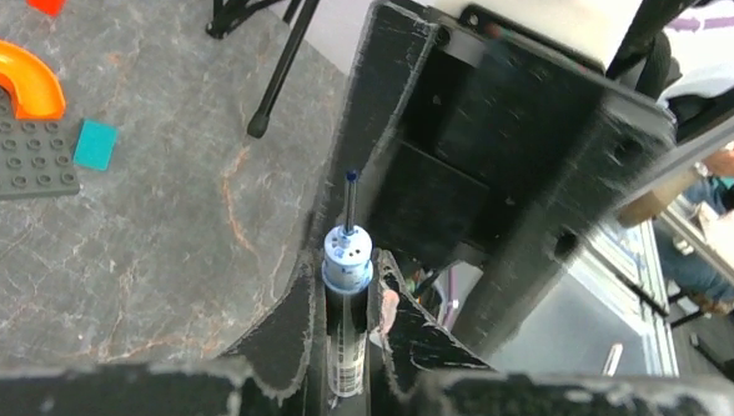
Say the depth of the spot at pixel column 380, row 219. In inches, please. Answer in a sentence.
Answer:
It's roughly 7.9 in from the lens.
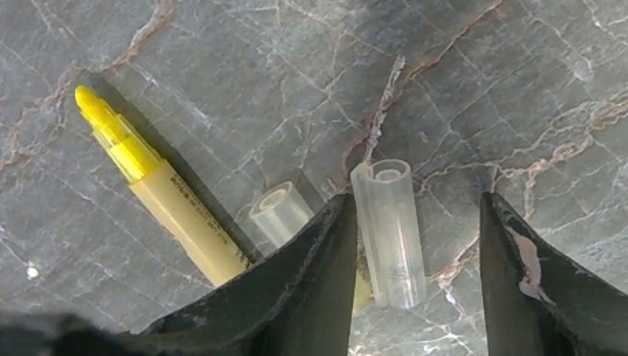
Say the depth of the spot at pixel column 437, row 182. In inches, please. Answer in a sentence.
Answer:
It's roughly 5.7 in from the lens.
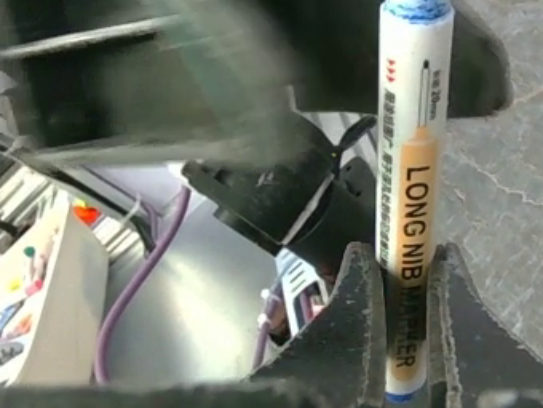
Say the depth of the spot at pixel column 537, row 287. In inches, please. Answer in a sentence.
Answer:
It's roughly 15.8 in from the lens.
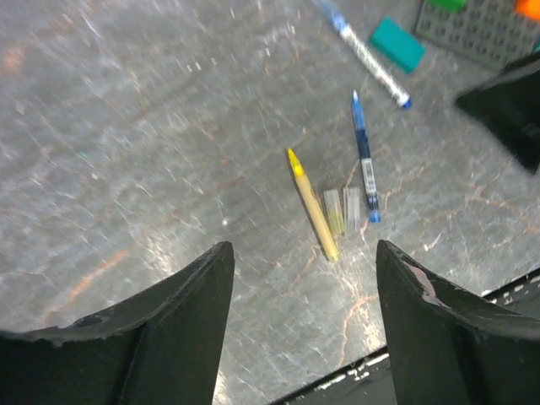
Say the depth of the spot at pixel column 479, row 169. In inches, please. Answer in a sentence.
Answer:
It's roughly 13.5 in from the lens.
